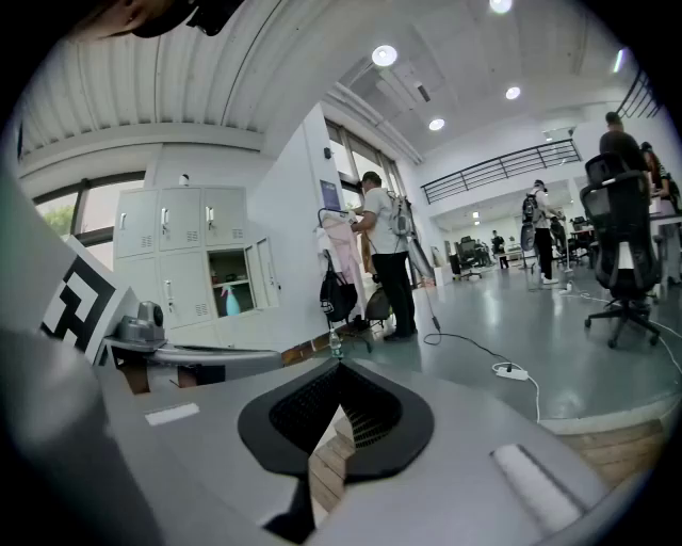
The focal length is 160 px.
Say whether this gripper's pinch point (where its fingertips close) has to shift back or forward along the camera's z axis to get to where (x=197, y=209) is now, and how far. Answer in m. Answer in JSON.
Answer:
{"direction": "forward", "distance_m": 0.676}

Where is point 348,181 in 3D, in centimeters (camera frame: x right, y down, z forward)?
(12.0, -145.8, 231.6)

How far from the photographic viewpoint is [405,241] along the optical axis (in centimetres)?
130.3

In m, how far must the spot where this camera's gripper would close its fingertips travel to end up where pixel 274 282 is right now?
0.959

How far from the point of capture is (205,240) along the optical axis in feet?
2.659

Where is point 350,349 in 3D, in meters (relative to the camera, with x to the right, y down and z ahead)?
(0.080, 0.681, 1.395)

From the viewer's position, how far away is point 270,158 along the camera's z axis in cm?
135.3

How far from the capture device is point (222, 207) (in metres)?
0.887

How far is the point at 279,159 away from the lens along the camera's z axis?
143.5 centimetres

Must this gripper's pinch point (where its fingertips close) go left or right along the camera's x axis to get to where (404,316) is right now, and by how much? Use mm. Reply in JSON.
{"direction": "right", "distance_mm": 560}

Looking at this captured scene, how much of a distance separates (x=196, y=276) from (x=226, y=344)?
44.9 centimetres

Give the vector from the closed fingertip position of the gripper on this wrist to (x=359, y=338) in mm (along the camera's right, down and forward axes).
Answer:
(192, 592, 1455)

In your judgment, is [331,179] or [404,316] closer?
[404,316]

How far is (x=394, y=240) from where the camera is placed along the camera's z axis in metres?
1.274

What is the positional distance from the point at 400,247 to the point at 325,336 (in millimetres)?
1149

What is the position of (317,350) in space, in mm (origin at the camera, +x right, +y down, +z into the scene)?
(-246, 765, 1536)

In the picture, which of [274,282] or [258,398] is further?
[274,282]

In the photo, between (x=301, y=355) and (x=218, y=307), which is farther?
(x=301, y=355)

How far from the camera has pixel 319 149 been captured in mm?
1851

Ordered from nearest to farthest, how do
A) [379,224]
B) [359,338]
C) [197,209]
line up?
[197,209]
[379,224]
[359,338]

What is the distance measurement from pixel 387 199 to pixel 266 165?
120.3 cm

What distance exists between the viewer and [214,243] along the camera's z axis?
848mm

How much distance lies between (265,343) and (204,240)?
776 mm

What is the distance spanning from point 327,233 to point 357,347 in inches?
42.55

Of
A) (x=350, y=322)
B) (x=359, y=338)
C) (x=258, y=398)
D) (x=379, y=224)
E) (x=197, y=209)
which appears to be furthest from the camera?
(x=350, y=322)

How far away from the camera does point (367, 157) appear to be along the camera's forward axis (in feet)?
9.351

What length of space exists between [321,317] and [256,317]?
0.783 metres
